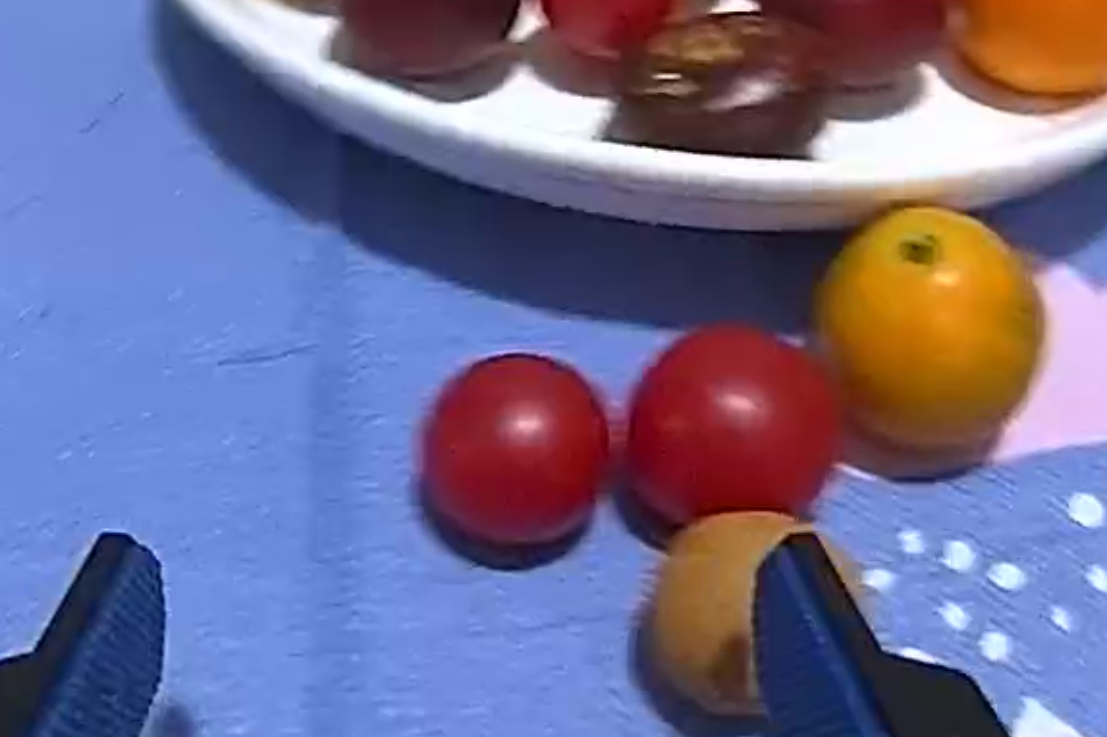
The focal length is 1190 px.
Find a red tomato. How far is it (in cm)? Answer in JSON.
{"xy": [735, 417], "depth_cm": 15.8}
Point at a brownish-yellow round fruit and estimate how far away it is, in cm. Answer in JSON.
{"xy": [702, 591], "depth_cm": 14.2}
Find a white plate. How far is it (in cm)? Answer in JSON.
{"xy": [531, 137], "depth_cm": 18.0}
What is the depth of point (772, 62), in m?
0.199
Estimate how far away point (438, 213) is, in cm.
22.4
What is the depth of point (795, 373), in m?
0.161
